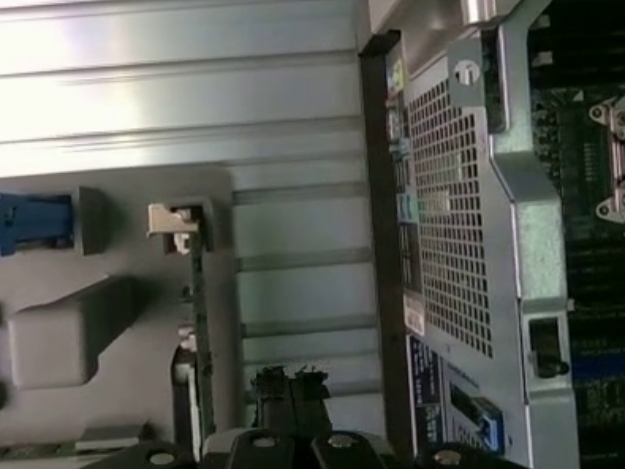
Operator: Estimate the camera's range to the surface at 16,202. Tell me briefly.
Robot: The surface at 16,202 sits about 24.1 cm away.
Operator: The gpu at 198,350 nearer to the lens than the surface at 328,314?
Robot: Yes
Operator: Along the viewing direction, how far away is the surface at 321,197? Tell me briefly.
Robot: About 37.2 cm.
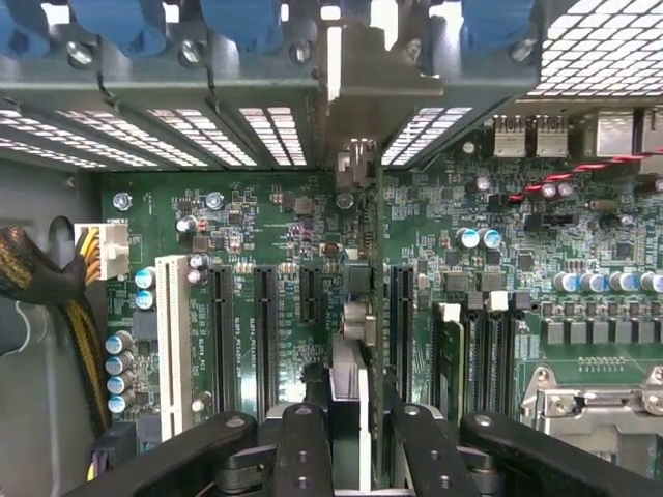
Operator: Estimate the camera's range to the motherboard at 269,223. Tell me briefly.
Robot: The motherboard at 269,223 sits about 18.4 cm away.
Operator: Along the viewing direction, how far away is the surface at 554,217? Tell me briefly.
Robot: About 17.6 cm.
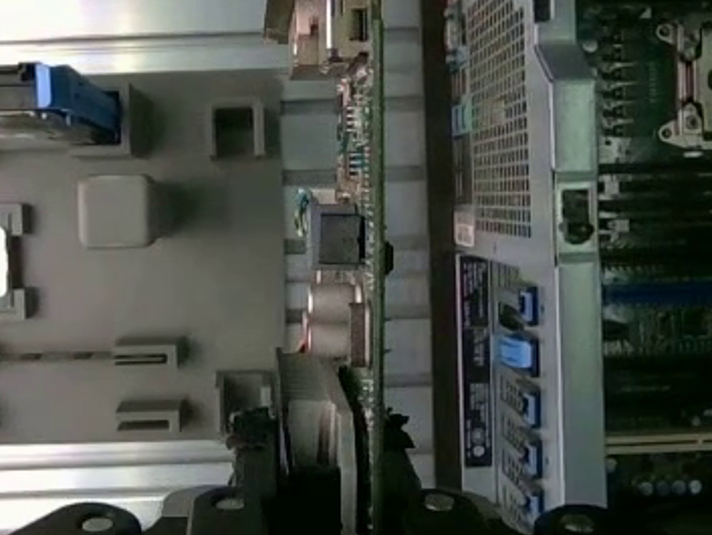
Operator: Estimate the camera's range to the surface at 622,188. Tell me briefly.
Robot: The surface at 622,188 sits about 44.8 cm away.
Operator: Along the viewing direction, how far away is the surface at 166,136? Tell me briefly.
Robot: About 43.6 cm.
